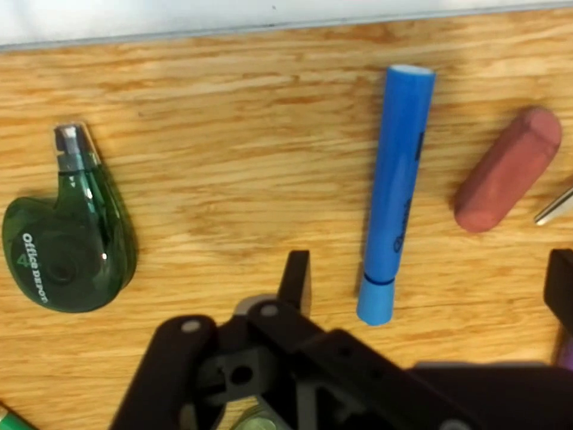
1. Suppose the picture is drawn on a screen starting at its bottom row. Which shows up first, the green correction tape or the pink eraser?
[A] the pink eraser [B] the green correction tape
[B] the green correction tape
2. Swinging the camera left or right would put the pink eraser closer to the centre of view. Which is it?
[A] right [B] left
[A] right
3. After turning this image a quarter turn clockwise, is the pink eraser below or above the green correction tape?
[A] below [B] above
[A] below
4. To centre the green correction tape in the frame, would a right or left pan of the camera help?
[A] right [B] left
[B] left
